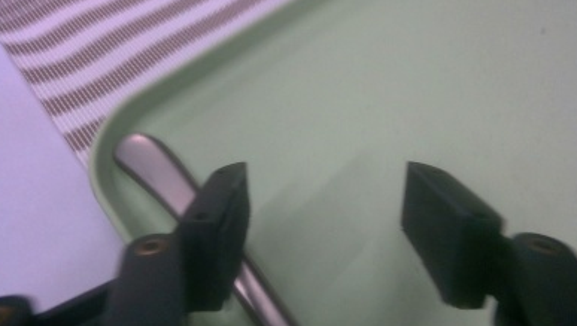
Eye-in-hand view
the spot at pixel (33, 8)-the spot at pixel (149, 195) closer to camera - The spot at pixel (149, 195)
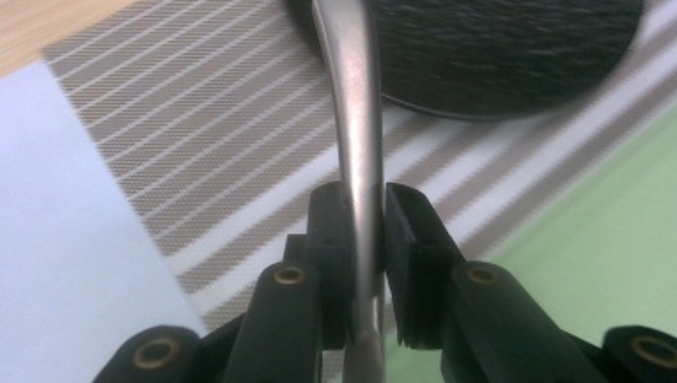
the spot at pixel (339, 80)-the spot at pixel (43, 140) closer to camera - The spot at pixel (339, 80)
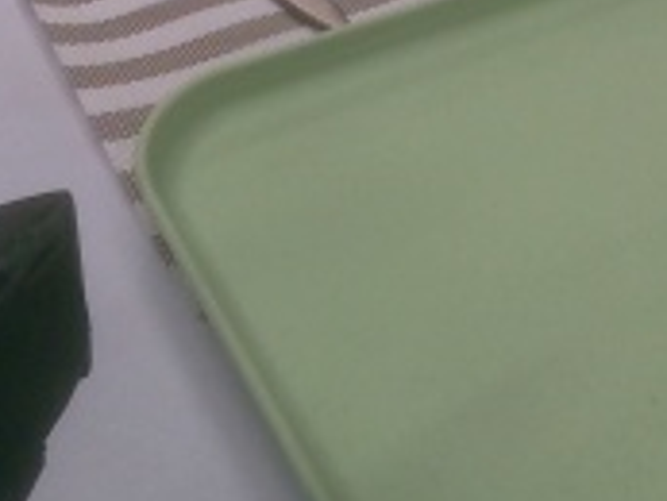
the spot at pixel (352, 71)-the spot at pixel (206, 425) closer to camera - The spot at pixel (206, 425)
